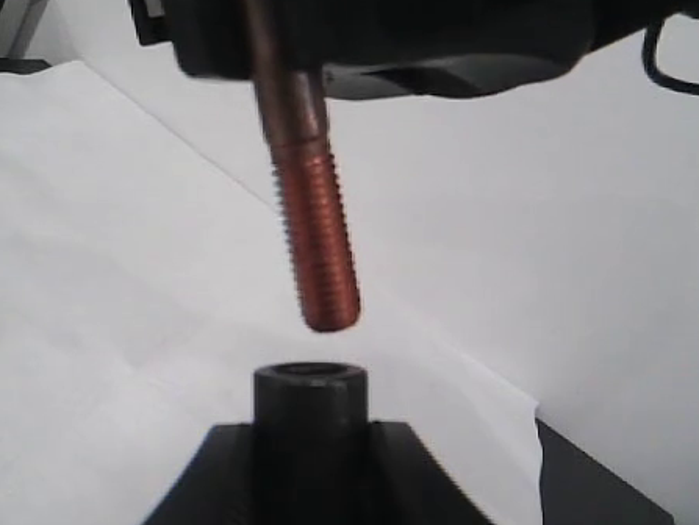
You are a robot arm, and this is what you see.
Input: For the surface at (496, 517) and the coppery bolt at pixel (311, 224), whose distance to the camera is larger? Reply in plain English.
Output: Of the pair the surface at (496, 517) and the coppery bolt at pixel (311, 224), the one farther out is the surface at (496, 517).
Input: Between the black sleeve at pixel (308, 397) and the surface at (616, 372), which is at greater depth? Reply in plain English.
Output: Of the black sleeve at pixel (308, 397) and the surface at (616, 372), the more remote from the camera is the surface at (616, 372).
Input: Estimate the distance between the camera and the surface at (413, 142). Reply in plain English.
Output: The distance from the camera to the surface at (413, 142) is 29.0in.
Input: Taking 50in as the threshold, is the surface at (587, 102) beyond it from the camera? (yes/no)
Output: no
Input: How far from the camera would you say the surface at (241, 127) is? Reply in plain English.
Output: From the viewpoint of this photo, the surface at (241, 127) is 30.6in away.
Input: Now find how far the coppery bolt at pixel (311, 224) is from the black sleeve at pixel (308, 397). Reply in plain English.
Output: The distance of the black sleeve at pixel (308, 397) from the coppery bolt at pixel (311, 224) is about 1.0in.
